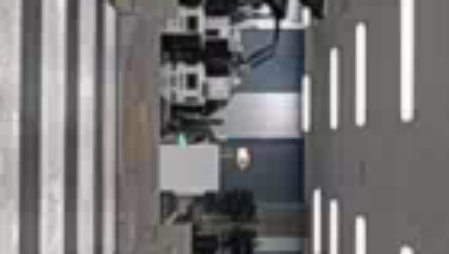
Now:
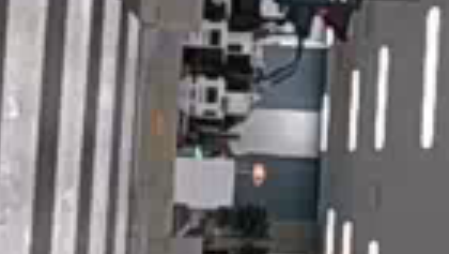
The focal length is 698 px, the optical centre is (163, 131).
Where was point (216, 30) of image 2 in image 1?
[193, 16]
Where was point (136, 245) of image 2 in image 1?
[124, 234]
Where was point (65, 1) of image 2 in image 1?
out of view
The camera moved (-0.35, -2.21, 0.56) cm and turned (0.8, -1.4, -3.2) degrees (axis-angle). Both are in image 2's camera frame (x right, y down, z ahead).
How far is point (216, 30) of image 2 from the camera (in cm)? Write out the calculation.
Same point in image 1: (193, 16)
Lens distortion: small
Without the rotation = (193, 16) rotated by (-0.8, 1.4, 3.2) degrees = (216, 28)
Parallax in y = 28 - 30 = -2 px, too small to triangulate
Depth by eye ≈ 935.2 cm
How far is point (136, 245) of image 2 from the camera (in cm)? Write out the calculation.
Same point in image 1: (124, 234)
Lens distortion: small
Without the rotation = (124, 234) rotated by (-0.8, 1.4, 3.2) degrees = (135, 242)
Parallax in y = 242 - 245 = -3 px, too small to triangulate
Depth by eye ≈ 673.5 cm
